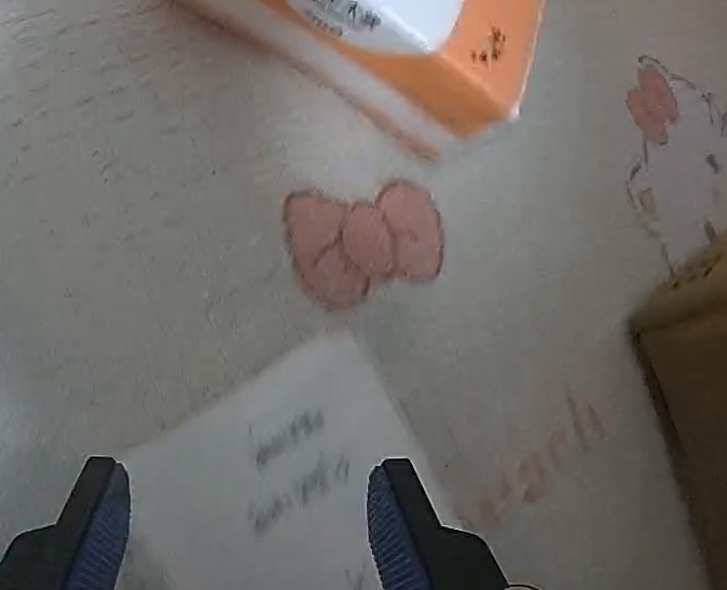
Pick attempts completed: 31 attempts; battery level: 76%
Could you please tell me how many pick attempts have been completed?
31 pick attempts have been completed.
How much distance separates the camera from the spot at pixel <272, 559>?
approximately 0.183 m
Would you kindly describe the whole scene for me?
Two dark gripper fingers reach in from the bottom edge over a pale surface with drawings and faint reddish lettering on it. A white piece with blurry handwriting lies between the fingers, below a drawing of a bow. An orange and white box sits at the top, and a brown box-like object is at the right edge.
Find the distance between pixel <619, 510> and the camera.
approximately 0.249 m
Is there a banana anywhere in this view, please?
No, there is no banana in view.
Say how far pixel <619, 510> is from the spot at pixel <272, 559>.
approximately 0.148 m
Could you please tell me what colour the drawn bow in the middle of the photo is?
Pinkish red
